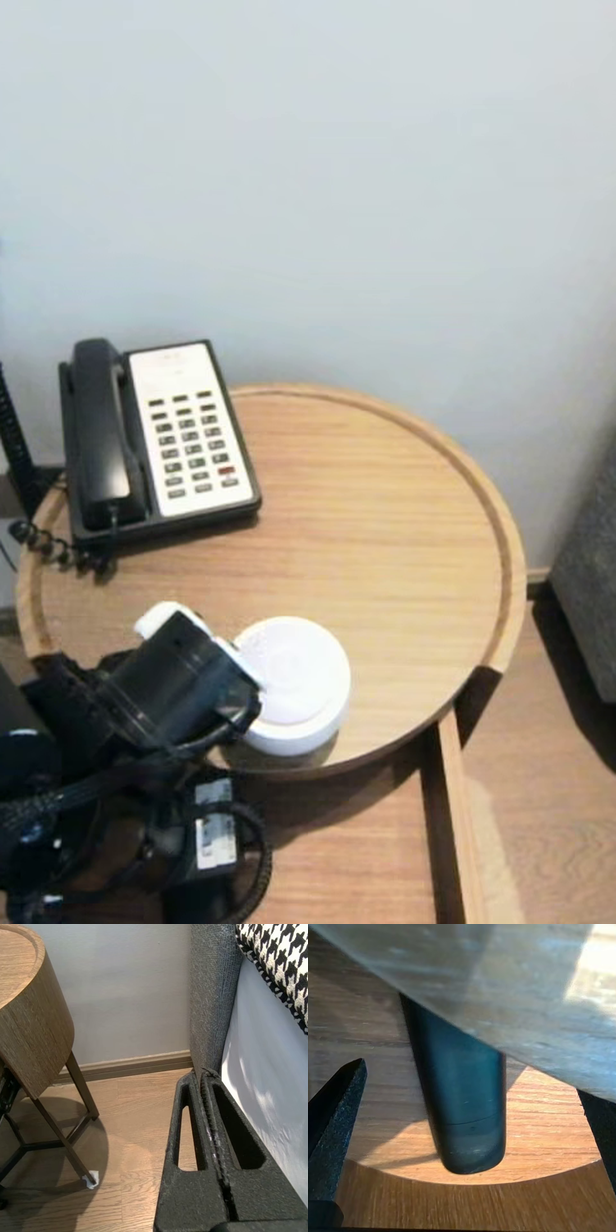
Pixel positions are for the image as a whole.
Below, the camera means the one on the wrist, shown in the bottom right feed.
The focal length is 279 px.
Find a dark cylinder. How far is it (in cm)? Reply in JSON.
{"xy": [463, 1117], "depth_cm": 15.4}
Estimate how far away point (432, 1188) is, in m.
0.214
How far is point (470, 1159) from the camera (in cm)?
17.7
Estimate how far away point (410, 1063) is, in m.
0.157
